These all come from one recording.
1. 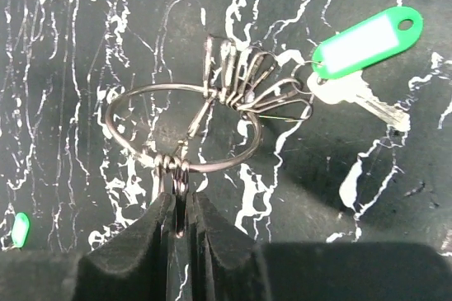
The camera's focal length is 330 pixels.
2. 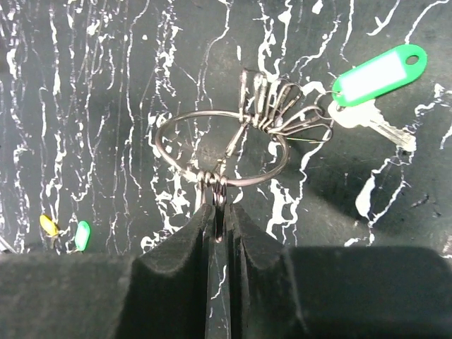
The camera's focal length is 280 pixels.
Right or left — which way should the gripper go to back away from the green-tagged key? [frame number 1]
right
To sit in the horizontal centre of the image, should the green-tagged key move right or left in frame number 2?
right
